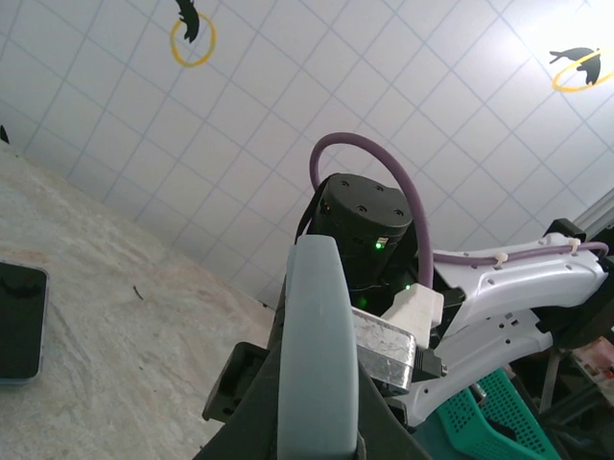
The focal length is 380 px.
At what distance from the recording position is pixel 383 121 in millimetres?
639

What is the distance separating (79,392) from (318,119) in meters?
0.505

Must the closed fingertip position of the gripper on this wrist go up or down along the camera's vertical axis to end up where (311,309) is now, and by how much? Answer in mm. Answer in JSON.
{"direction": "up", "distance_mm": 17}

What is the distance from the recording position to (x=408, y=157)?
2.190 feet

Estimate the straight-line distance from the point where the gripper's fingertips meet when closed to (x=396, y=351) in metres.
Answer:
0.059

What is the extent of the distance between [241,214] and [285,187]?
0.099 metres

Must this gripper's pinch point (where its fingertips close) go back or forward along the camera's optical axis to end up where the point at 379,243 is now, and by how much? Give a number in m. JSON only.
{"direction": "forward", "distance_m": 0.120}

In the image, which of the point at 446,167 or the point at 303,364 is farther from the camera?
the point at 446,167

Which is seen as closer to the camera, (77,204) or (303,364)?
(303,364)

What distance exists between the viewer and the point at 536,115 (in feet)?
2.095

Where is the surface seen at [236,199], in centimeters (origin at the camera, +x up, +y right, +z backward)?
(5.9, -12.8, -69.5)

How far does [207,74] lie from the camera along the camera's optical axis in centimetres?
60.2

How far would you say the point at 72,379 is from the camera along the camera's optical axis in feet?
1.252

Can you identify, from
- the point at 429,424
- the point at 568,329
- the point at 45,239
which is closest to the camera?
the point at 568,329

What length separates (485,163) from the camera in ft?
2.213

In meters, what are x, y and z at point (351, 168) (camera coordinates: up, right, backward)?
(0.114, 0.082, -0.674)

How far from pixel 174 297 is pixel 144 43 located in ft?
1.302

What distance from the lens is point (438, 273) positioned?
1.046ft

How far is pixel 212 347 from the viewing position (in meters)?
0.542

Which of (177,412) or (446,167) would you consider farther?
(446,167)

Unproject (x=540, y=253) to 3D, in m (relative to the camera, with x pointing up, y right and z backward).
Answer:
(-0.021, 0.227, -0.360)

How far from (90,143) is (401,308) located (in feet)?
2.173

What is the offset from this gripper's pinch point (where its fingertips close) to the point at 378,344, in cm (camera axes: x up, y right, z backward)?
(-1.0, 2.6, -4.6)

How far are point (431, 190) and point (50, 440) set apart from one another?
642mm

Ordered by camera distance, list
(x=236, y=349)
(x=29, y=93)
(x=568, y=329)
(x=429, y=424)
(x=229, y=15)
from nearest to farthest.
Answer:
(x=236, y=349) → (x=568, y=329) → (x=229, y=15) → (x=29, y=93) → (x=429, y=424)

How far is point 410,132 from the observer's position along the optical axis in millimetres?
648

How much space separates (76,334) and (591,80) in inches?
33.08
